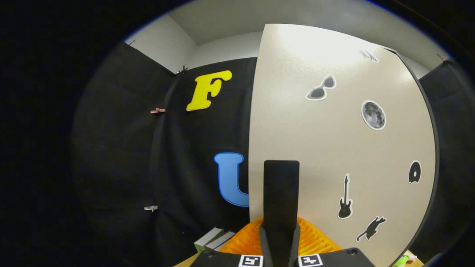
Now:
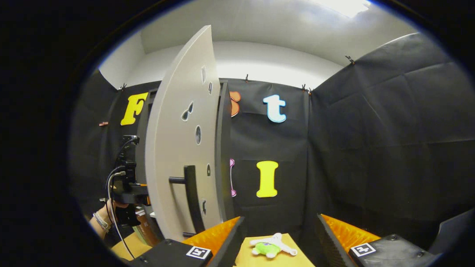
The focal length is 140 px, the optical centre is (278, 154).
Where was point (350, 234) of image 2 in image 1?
on the gripper
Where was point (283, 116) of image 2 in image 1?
hidden
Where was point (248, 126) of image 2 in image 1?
hidden
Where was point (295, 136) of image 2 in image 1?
hidden
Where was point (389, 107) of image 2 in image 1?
out of view
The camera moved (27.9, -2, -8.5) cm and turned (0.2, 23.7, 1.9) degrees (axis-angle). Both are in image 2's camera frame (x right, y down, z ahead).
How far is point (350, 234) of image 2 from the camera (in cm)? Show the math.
Same point in image 1: it moves with the camera, so can't triangulate
Estimated depth ≈ 8.9 cm
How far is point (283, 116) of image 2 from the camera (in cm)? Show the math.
Same point in image 1: hidden, so can't triangulate
Estimated depth ≈ 102.9 cm
